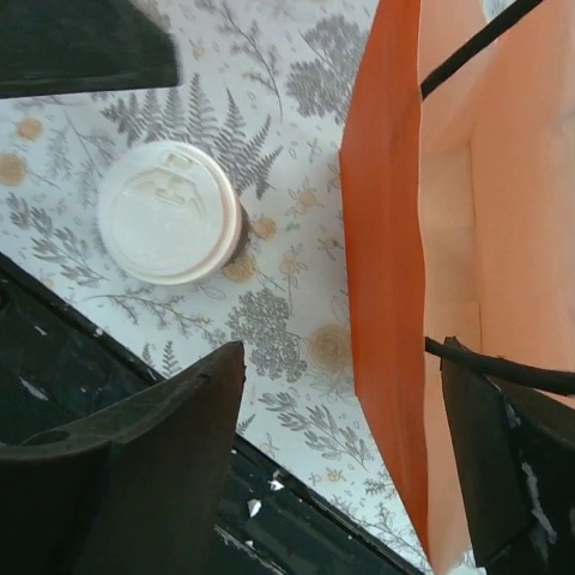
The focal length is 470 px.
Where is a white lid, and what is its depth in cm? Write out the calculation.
Position in the image: (169, 204)
Edges: (134, 148), (199, 277)
Size in the image = sqrt((199 - 134)^2 + (277 - 148)^2) = 144 px
Physical size: about 8.6 cm
Distance = focal length * physical size / size in the image = 470 * 8.6 / 144 = 28.1 cm
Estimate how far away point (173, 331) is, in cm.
40.4
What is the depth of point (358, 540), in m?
0.406
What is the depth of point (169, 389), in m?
0.101
